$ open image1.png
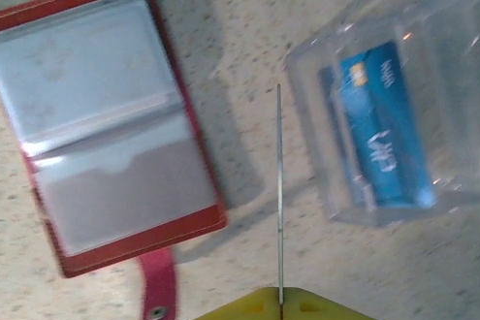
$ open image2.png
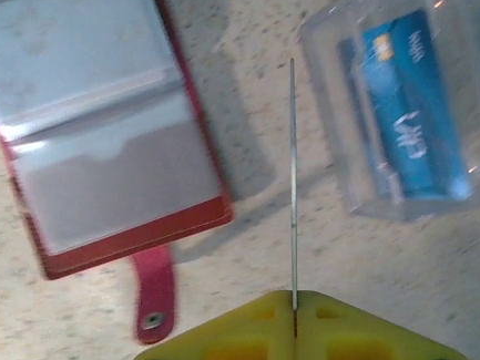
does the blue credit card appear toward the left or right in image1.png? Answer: right
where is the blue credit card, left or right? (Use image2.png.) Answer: right
